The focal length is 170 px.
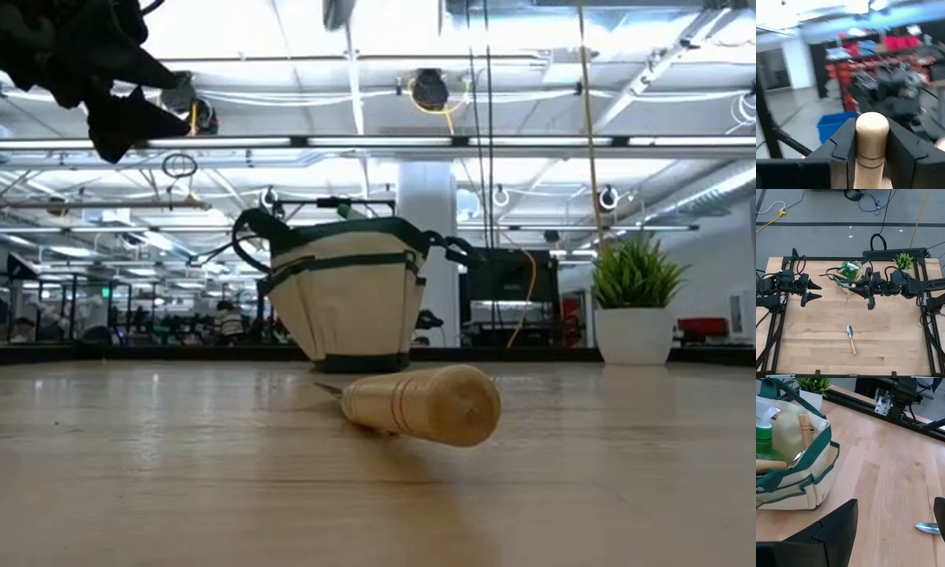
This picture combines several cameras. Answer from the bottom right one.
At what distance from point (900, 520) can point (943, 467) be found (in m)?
0.291

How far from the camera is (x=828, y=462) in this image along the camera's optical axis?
276 mm

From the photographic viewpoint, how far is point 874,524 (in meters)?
0.334

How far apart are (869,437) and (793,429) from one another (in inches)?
11.38

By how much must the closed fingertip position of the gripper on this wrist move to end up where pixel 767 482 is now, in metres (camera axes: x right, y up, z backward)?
(-0.102, 0.011, -0.061)

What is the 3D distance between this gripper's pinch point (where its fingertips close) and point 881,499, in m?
0.283

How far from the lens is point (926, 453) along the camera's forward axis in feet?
1.849

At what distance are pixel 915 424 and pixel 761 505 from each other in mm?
609

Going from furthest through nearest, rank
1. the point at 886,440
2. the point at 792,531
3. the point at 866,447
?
the point at 886,440, the point at 866,447, the point at 792,531

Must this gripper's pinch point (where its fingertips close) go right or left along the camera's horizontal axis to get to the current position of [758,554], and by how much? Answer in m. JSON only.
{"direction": "left", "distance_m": 0.048}

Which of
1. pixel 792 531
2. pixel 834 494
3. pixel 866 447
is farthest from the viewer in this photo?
pixel 866 447

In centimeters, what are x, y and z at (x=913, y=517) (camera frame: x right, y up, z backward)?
(14.2, -10.1, -36.2)

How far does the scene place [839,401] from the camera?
682 millimetres

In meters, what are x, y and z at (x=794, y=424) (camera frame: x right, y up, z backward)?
(-0.095, 0.083, -0.315)

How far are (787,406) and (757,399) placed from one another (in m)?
0.076

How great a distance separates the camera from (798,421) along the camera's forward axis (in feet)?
1.022

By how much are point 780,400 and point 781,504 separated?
0.179m

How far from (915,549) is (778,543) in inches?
13.07

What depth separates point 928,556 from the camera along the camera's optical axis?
0.992 ft

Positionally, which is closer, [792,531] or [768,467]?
[768,467]

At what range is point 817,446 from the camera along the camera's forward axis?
24.5cm

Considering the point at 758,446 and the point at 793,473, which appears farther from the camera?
the point at 758,446

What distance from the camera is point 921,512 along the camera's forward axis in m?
0.376

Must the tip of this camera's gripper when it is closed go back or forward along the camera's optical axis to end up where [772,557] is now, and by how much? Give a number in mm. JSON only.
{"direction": "back", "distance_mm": 66}

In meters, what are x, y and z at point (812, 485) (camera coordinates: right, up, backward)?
(-0.054, -0.019, -0.260)

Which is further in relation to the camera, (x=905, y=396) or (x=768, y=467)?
(x=905, y=396)

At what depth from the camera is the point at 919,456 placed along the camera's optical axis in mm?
542
